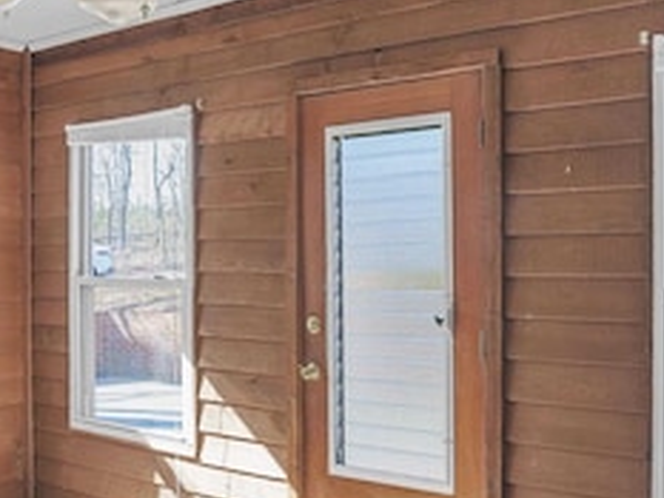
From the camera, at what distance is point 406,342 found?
3.42m

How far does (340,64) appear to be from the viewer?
360cm

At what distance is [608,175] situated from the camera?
296 cm

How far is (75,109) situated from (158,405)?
1.56m

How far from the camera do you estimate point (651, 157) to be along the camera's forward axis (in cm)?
287

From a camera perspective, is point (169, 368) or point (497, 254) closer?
point (497, 254)

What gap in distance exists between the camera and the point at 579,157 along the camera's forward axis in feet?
9.89

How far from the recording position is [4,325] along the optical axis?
15.6ft

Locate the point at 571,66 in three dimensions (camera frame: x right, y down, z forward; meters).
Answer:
(0.78, -0.60, 3.04)

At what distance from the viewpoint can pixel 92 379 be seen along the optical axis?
15.1 feet

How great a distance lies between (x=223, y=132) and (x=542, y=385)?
5.81 feet

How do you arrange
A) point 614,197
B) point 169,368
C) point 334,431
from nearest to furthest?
point 614,197, point 334,431, point 169,368

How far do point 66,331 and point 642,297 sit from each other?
293 cm

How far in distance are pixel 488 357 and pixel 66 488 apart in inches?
101

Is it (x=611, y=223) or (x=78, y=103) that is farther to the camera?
(x=78, y=103)

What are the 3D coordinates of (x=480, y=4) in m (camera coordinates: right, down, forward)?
(0.52, -0.86, 3.25)

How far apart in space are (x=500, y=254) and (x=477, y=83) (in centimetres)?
60

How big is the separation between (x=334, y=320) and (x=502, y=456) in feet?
2.77

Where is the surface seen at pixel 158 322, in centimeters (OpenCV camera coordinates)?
(-82, 35, 430)

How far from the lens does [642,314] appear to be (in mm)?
2893

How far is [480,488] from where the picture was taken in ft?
10.5

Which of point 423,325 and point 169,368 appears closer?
point 423,325

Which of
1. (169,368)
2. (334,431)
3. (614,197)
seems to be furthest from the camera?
(169,368)
